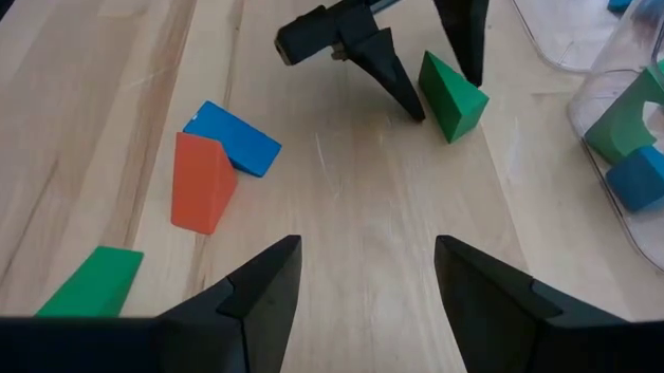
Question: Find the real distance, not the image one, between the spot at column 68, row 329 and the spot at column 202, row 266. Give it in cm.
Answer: 17 cm

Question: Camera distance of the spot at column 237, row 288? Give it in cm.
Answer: 7 cm

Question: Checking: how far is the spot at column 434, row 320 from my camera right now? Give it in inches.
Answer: 7 in

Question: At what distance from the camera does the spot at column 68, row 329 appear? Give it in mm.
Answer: 36 mm

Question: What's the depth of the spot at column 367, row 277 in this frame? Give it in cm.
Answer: 19 cm

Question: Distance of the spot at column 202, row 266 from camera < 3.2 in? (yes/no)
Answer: no

